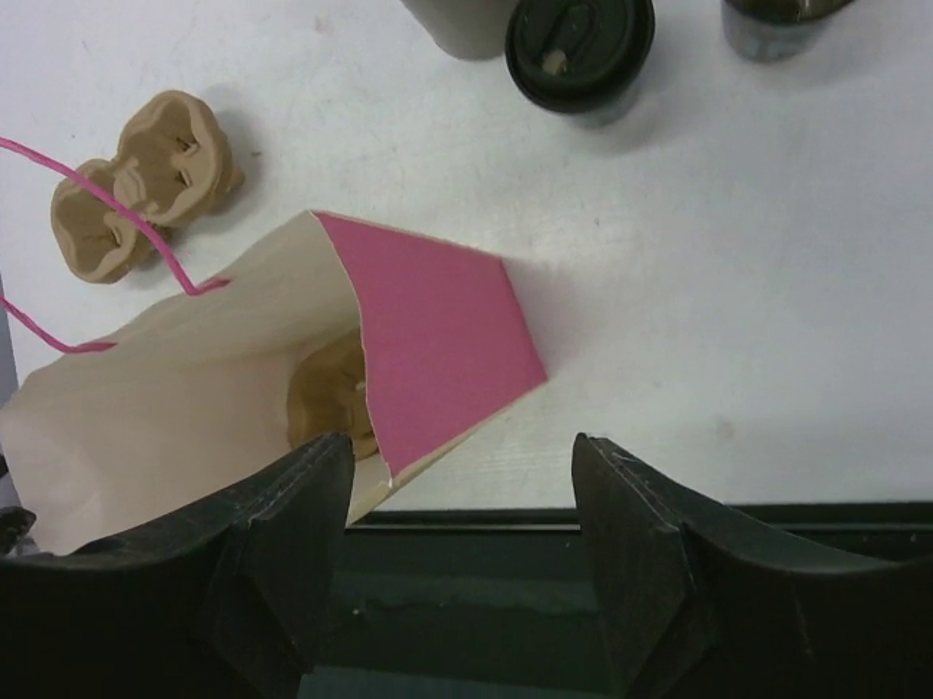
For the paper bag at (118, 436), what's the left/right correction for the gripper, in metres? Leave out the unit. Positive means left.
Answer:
+0.203
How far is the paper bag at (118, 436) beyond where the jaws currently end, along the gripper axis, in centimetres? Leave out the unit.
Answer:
9.7
